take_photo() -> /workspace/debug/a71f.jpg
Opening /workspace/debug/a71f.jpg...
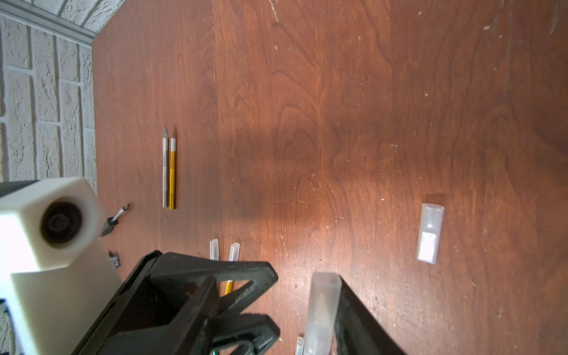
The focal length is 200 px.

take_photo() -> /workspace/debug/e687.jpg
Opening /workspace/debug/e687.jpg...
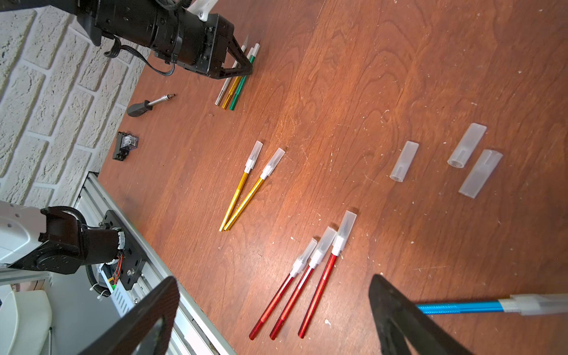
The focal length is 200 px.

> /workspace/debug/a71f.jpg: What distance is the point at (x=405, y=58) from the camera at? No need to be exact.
about 16 cm
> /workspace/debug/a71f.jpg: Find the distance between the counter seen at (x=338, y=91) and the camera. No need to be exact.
about 19 cm
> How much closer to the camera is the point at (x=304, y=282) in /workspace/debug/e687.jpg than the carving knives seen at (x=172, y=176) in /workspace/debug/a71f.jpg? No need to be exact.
11 cm
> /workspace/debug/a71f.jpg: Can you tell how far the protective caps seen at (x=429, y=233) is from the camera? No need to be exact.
about 14 cm
